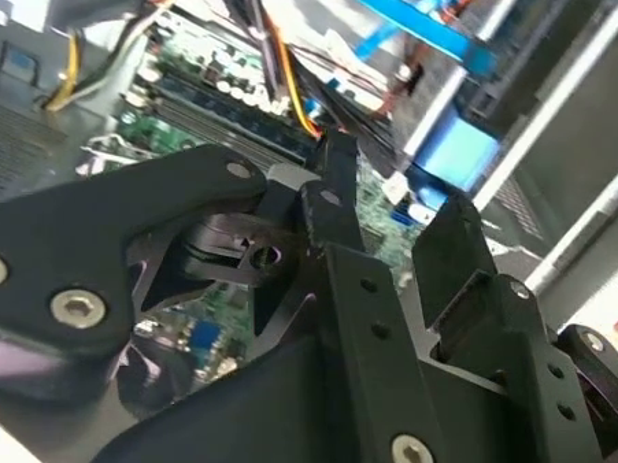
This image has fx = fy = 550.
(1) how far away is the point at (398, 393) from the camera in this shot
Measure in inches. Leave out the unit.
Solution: 2.7
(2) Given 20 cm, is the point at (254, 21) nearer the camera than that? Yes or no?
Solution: No
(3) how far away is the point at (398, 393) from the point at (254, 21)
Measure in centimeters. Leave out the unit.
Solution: 25.6
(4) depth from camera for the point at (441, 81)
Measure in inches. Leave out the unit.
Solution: 9.1
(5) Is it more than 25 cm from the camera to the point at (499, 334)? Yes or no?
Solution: No
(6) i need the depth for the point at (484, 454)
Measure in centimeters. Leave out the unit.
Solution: 7.5
